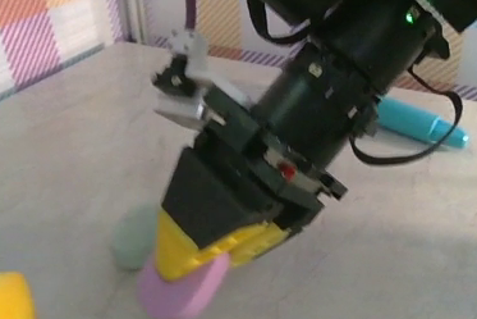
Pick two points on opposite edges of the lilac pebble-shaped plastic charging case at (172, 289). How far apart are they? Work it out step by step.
True size ≈ 4.8 cm
Endpoints: (140, 292), (219, 286)
Apparent size = √((219 - 140)² + (292 - 286)²) = 79 px
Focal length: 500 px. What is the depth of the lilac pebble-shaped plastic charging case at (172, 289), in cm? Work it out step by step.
Distance = focal length · true size / apparent size = 500 · 4.8 / 79 = 30.4 cm
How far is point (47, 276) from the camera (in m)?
0.385
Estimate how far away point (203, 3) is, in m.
0.848
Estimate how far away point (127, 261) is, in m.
0.384
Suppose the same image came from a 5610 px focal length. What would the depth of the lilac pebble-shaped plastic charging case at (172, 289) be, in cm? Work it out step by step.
Distance = focal length · true size / apparent size = 5610 · 4.8 / 79 = 340.9 cm
